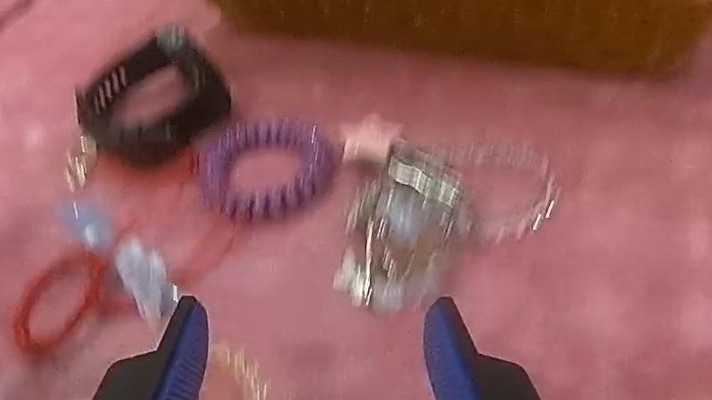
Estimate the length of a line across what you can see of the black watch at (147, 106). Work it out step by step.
True size ~ 5.9 cm
Edges: (97, 144), (209, 60)
Apparent size = sqrt((209 - 97)**2 + (144 - 60)**2) = 140 px
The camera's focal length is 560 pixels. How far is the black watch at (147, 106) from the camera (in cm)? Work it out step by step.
Depth = focal length * true size / apparent size = 560 * 5.9 / 140 = 23.6 cm
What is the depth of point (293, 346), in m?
0.158
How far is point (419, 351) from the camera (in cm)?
15.0
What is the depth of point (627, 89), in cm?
21.2
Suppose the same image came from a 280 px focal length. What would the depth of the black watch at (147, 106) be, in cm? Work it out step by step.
Depth = focal length * true size / apparent size = 280 * 5.9 / 140 = 11.8 cm
